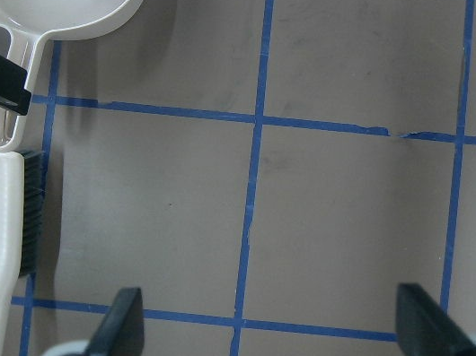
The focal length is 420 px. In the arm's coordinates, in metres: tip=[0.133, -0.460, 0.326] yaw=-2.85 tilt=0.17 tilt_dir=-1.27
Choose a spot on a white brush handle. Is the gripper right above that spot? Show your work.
White brush handle: pixel (5, 167)
Going straight down, the gripper lands at: (248, 216)
Gap right in the picture: about -0.256 m
Gap up in the picture: about 0.060 m
Picture right, in the arm's axes = (cos(yaw), sin(yaw)) = (cos(-2.85), sin(-2.85)) = (-0.958, -0.287)
Picture up, in the arm's axes = (-sin(yaw), cos(yaw)) = (0.287, -0.958)
Move = gap right * picture right + gap up * picture up = -0.256 * (-0.958, -0.287) + 0.060 * (0.287, -0.958) = (0.262, 0.016) m
New position = tip + move = (0.133, -0.460) + (0.262, 0.016) = (0.395, -0.444) m
Length of the move = sqrt(0.262^2 + 0.016^2) = 0.262 m
Lined up (within 0.02 m)? 0.262 >= 0.02, so no
